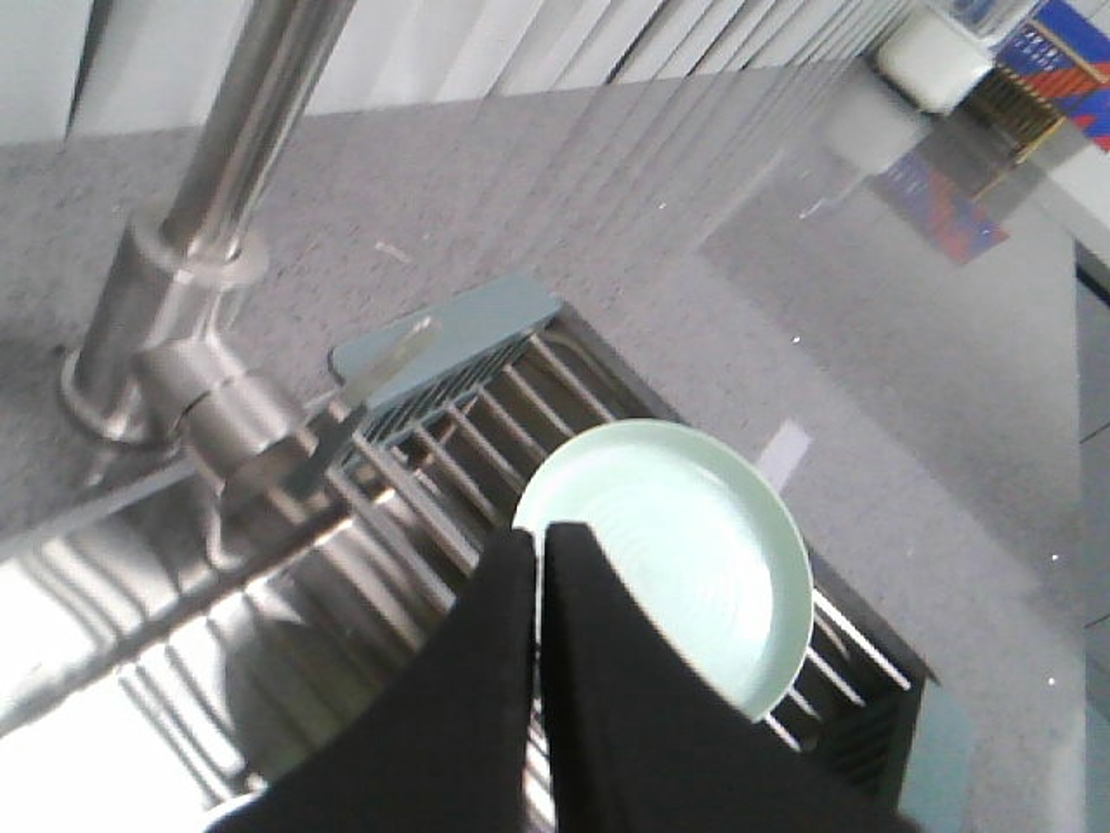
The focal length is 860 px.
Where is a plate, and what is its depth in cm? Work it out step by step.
Location: (696, 533)
Endpoints: (566, 442), (809, 639)
Size in pixels = sqrt((809 - 566)^2 + (639 - 442)^2) = 313 px
Physical size: about 17.6 cm
Distance = focal length * physical size / size in pixels = 860 * 17.6 / 313 = 48.4 cm
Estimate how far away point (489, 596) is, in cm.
9.5
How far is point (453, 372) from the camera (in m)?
0.47
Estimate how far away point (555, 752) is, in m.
0.10
